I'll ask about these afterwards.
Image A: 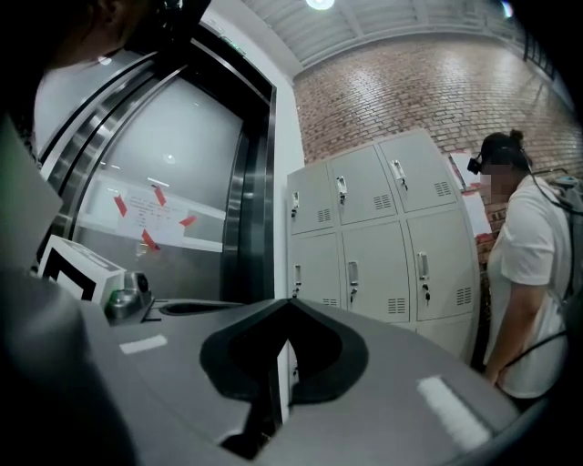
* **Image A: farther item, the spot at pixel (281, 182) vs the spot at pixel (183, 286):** The spot at pixel (281, 182)
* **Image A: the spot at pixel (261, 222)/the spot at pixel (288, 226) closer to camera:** The spot at pixel (261, 222)
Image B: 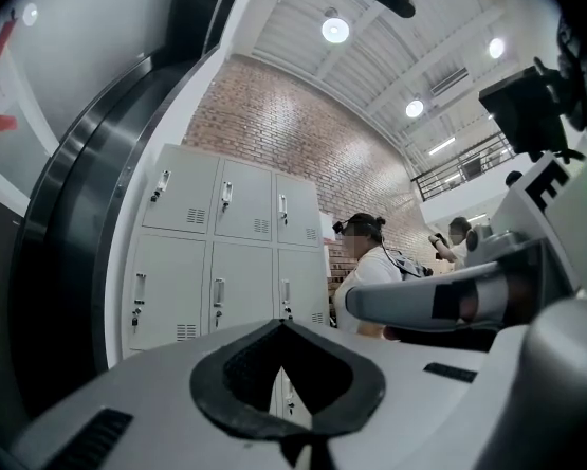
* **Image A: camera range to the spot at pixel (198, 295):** 53.7 cm
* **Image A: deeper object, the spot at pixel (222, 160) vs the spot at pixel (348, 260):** The spot at pixel (222, 160)
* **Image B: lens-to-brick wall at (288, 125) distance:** 184.7 cm
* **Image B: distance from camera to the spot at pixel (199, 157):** 65.6 cm
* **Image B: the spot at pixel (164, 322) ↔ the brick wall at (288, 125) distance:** 227.1 cm
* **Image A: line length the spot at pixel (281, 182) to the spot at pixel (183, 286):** 83.4 cm
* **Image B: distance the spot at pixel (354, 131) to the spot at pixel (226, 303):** 403.0 cm
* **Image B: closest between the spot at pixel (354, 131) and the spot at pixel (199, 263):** The spot at pixel (199, 263)
